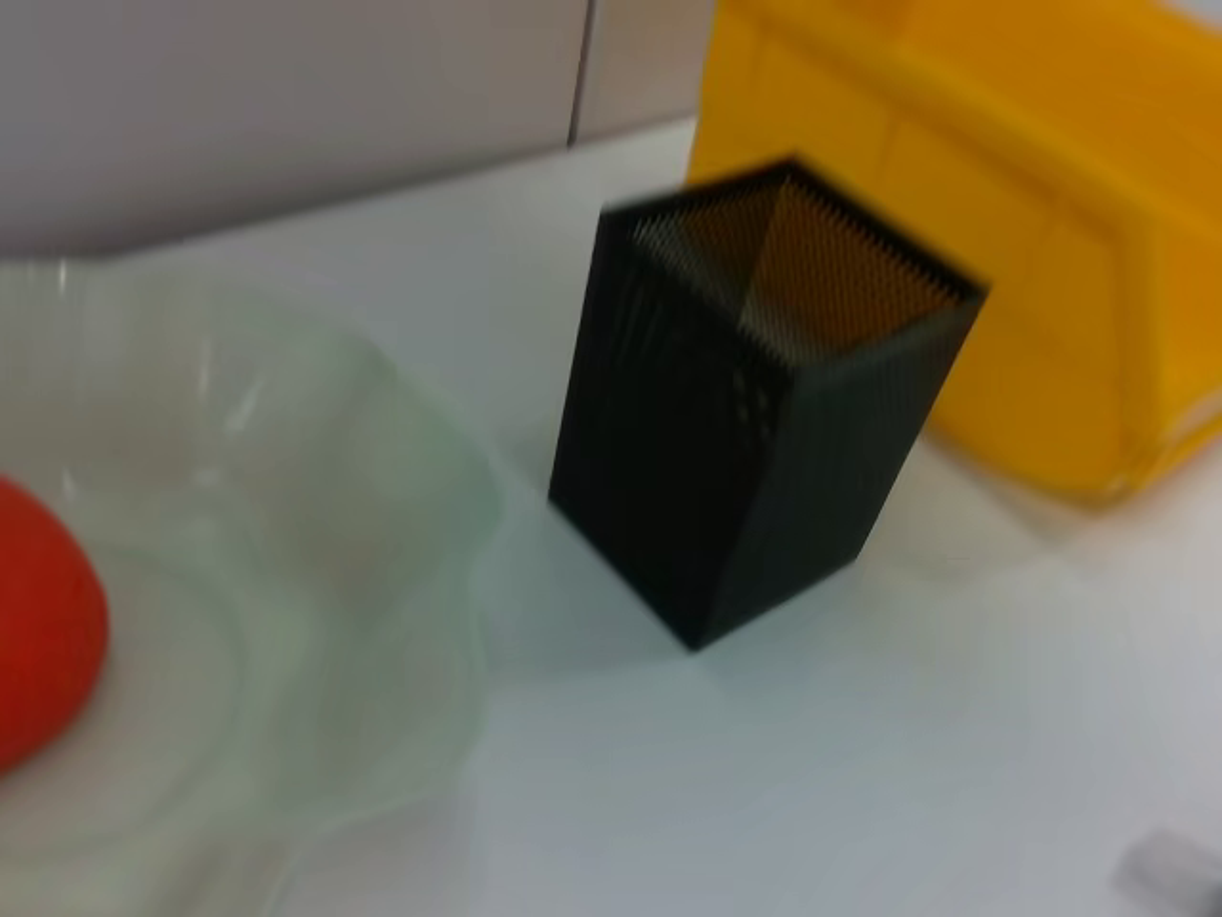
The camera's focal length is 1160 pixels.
> I'm curious how wide the pen holder is. (Unit: centimeters) No need to be exact. Use a full sentence.
A gripper closing on the pen holder needs an opening of about 10 cm.
> Work out whether the fruit plate or the orange is the more distant one. Use a full sentence.
For the fruit plate versus the orange, the deeper object is the fruit plate.
